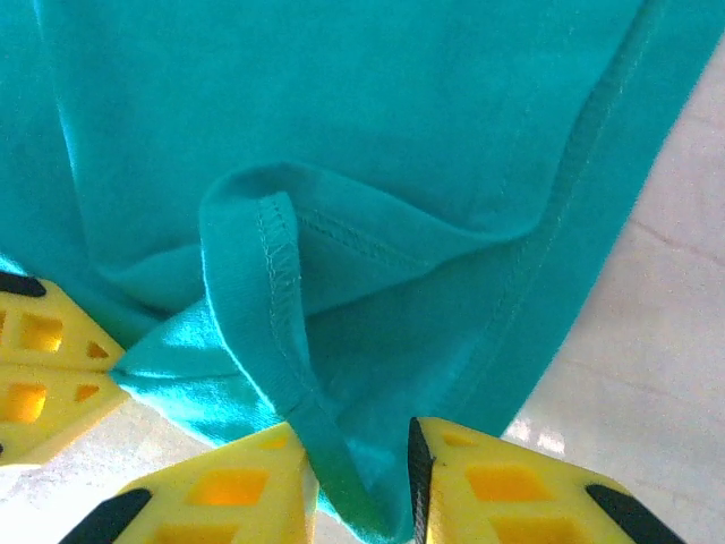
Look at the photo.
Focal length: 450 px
The extra depth of point <537, 382> over point <158, 496> is 5 centimeters.
The distance of point <158, 496> from point <684, 252> is about 11 centimeters.
The estimated depth of point <331, 24> from the camera is 11 centimeters.
Point <193, 237> lies at roughly 14 centimeters from the camera.
Relative to the camera, point <684, 252> sits at a depth of 9 centimeters.
From the lens, point <438, 357> is about 11 centimeters away.
